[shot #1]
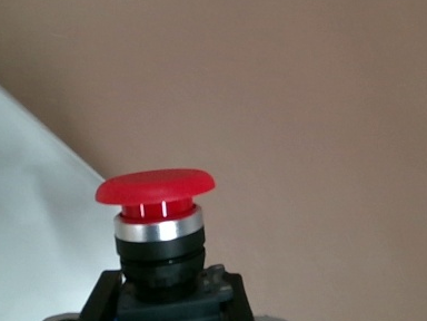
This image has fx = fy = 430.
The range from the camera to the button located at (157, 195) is 13.7cm.
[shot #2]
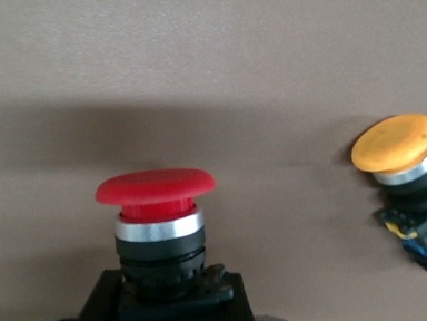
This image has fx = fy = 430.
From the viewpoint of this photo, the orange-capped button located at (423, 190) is 19.7cm away.
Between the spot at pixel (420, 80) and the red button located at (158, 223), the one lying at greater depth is the spot at pixel (420, 80).
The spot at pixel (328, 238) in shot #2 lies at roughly 22.3cm from the camera.
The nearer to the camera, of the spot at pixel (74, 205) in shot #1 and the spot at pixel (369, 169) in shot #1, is the spot at pixel (74, 205) in shot #1.
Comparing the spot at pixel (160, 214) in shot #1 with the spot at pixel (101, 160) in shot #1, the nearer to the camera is the spot at pixel (160, 214) in shot #1.
